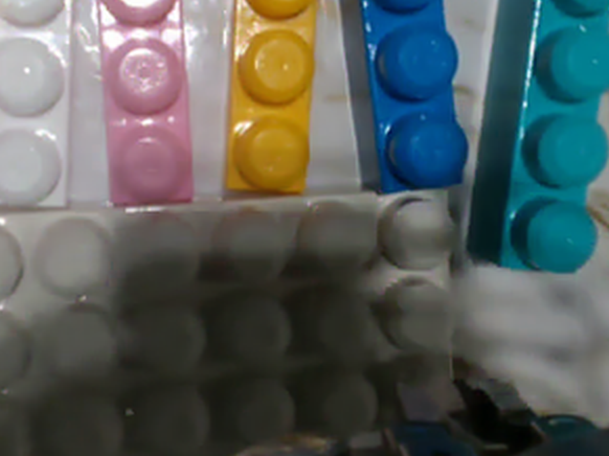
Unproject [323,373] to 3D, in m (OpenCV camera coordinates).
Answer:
(0.007, 0.055, 0.364)

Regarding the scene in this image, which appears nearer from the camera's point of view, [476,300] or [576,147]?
[576,147]

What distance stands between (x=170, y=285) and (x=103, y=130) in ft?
0.217

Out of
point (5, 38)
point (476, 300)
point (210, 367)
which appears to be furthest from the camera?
point (476, 300)

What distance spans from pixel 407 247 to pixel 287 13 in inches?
3.86

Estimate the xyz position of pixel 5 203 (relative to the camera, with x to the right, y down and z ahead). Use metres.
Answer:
(-0.106, -0.009, 0.335)

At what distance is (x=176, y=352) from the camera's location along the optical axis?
35.2 centimetres

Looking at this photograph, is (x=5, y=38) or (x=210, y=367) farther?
(x=210, y=367)

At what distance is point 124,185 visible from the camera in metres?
0.342

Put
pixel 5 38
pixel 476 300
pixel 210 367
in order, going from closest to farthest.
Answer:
pixel 5 38 < pixel 210 367 < pixel 476 300

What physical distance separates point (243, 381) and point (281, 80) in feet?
0.375

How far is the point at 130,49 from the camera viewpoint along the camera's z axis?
332mm

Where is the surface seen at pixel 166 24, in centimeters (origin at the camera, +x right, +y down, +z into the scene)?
(-5.1, -7.5, 34.4)

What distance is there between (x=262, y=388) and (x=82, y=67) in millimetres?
139

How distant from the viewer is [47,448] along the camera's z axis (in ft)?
1.152

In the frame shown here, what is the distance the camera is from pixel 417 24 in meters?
0.337

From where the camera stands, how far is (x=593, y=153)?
343 mm

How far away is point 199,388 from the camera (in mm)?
358

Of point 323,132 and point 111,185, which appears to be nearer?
point 111,185

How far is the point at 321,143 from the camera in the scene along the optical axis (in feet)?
1.248

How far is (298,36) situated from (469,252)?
0.120m

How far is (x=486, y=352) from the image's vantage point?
0.405 metres

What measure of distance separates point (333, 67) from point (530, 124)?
8.0 cm
